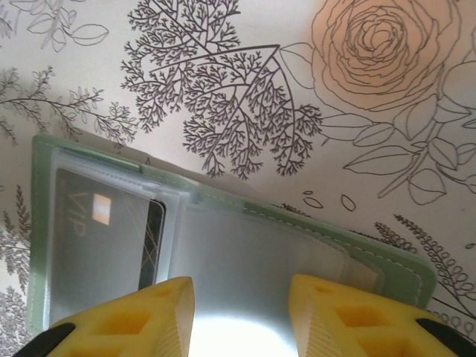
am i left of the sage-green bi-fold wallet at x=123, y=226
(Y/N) N.
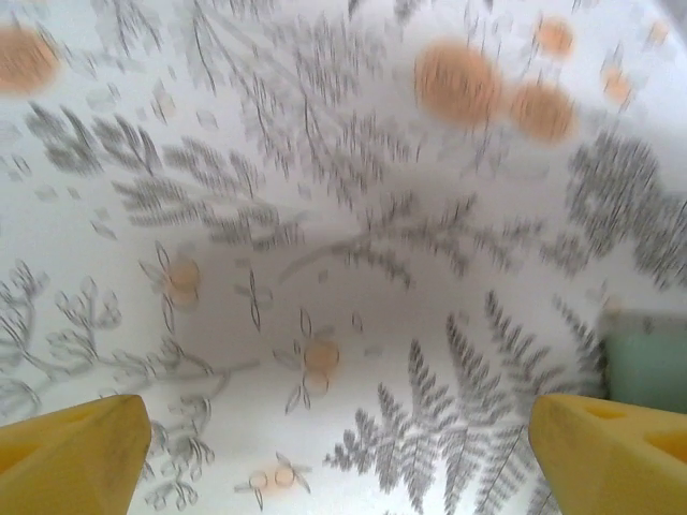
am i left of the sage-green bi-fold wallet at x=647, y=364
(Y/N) Y.
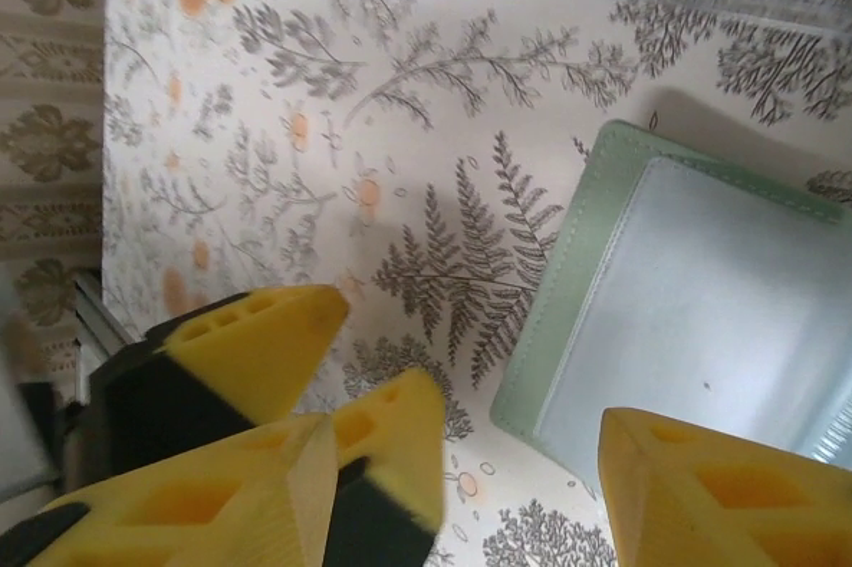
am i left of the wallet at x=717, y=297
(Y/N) Y.
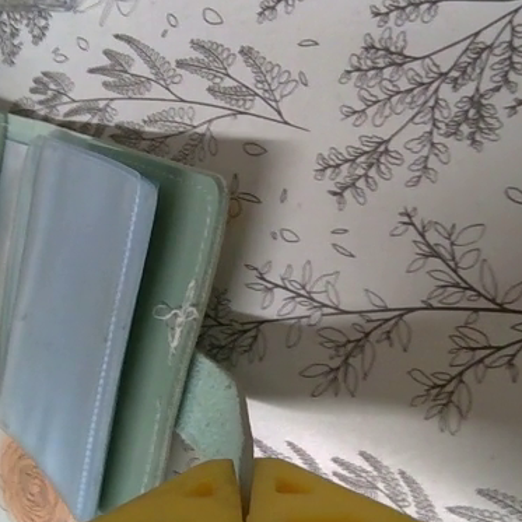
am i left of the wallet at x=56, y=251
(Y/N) N.
